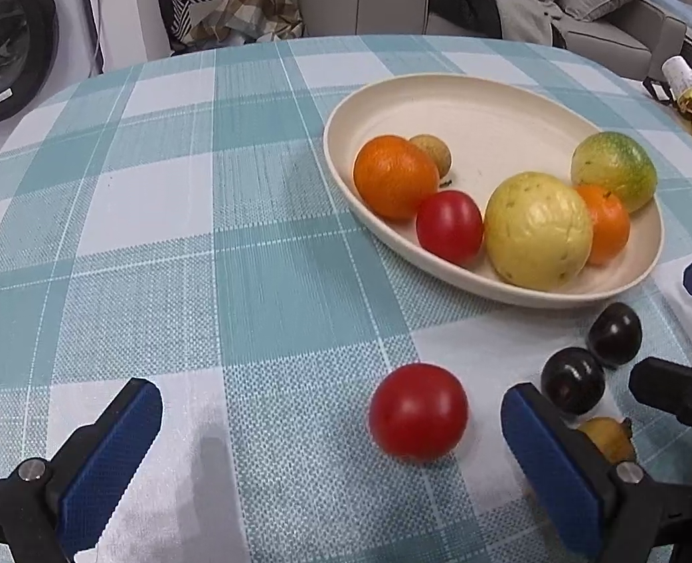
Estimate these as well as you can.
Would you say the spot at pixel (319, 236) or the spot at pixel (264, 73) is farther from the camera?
the spot at pixel (264, 73)

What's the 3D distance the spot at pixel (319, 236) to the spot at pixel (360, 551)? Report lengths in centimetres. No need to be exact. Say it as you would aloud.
fourteen centimetres

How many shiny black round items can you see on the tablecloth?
Two black items

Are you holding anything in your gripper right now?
No, my gripper is open and isn't holding anything.

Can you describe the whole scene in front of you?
I see a table covered with a teal-and-white checked cloth, with a cream plate of colourful fruit or vegetables on it. A red tomato and some smaller dark and brownish round items lie on the cloth outside the plate. In the background there is grey seating with fabric or clothing on it.

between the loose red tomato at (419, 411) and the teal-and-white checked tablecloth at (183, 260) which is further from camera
the teal-and-white checked tablecloth

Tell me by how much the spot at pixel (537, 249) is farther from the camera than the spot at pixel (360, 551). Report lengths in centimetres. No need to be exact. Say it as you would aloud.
three centimetres

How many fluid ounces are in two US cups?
Two US cups hold 16 US fluid ounces.

